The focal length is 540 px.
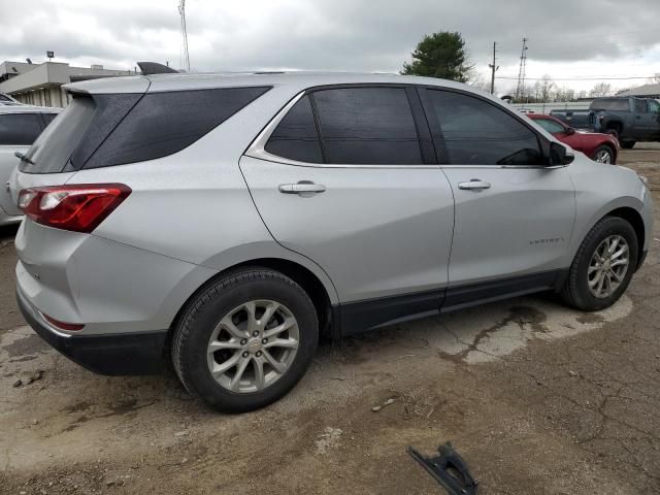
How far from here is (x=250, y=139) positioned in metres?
2.71

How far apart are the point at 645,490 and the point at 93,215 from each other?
263 cm

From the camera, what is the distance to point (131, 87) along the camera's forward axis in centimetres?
265

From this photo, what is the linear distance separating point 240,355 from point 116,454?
2.39 feet

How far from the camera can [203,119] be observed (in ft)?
8.79

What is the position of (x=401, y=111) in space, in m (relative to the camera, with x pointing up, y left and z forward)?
(0.80, -0.42, 3.21)

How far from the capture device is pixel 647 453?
8.32 feet

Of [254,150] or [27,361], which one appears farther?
[27,361]

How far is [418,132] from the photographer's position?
323cm

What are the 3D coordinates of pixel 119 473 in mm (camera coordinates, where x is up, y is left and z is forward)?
(-1009, 940, 2422)

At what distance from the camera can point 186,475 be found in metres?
2.41

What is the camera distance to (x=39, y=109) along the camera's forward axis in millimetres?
6973

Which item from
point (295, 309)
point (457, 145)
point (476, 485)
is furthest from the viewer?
point (457, 145)

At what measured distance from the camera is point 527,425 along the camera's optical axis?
2.77 metres

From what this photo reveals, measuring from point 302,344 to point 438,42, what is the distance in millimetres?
55127

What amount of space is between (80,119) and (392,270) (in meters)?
1.80

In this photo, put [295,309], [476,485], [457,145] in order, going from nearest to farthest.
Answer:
[476,485]
[295,309]
[457,145]

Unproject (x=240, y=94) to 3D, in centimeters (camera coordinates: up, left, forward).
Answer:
(78, 46, 278)

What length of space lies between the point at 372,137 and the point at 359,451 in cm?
167

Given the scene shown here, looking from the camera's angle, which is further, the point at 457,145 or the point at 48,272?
the point at 457,145

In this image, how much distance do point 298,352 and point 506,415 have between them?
45.2 inches

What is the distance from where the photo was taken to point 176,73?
301 centimetres

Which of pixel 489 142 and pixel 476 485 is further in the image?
pixel 489 142
